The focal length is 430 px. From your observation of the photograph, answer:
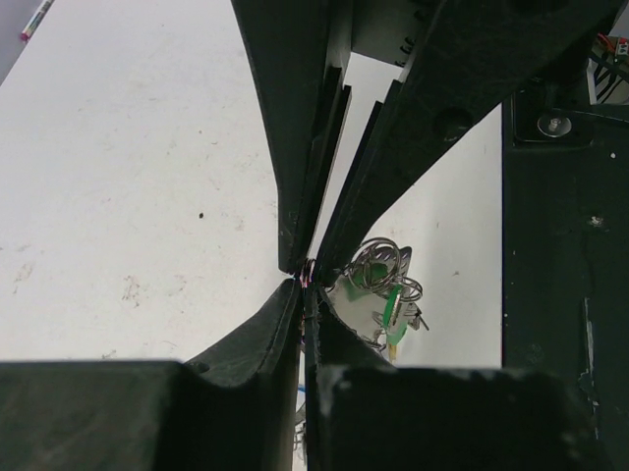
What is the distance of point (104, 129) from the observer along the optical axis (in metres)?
0.550

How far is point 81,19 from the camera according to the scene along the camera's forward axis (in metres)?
0.680

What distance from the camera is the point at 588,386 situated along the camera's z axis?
1.019 ft

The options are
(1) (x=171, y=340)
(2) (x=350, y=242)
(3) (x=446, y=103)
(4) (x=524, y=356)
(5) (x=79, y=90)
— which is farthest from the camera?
(5) (x=79, y=90)

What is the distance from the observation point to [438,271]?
37.6 cm

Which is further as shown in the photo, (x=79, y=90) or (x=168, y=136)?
(x=79, y=90)

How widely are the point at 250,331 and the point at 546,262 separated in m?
0.337

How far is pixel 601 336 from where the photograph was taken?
12.74 inches

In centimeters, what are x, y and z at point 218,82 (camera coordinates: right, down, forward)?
(-12.2, -19.4, 54.4)

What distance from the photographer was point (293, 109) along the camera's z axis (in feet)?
0.319

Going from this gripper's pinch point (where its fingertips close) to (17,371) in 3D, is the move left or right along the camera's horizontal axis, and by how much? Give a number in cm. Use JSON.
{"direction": "left", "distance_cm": 2.0}

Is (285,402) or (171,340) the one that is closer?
(285,402)

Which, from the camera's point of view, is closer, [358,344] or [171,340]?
[358,344]

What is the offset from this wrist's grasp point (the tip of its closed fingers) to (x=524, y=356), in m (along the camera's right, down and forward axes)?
(0.168, 0.077, 0.180)

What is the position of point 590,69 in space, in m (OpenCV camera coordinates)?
(0.290, -0.175, 0.442)

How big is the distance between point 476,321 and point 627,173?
0.197m

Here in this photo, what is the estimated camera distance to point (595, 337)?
324mm

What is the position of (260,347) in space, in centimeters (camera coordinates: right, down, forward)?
(-1.1, 2.3, 8.6)

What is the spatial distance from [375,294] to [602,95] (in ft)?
1.330

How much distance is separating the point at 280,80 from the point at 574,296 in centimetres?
34.1

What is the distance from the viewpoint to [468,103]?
0.082 meters

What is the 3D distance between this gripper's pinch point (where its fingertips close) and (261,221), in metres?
0.295

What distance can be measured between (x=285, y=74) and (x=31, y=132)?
0.626 m

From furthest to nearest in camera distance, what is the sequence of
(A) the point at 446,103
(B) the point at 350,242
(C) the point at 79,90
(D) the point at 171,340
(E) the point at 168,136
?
(C) the point at 79,90, (E) the point at 168,136, (D) the point at 171,340, (B) the point at 350,242, (A) the point at 446,103

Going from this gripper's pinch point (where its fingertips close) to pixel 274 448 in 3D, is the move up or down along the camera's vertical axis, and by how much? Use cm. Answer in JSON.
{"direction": "down", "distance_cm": 2.1}

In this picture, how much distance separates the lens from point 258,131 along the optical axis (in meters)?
0.494

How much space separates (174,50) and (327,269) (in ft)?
1.853
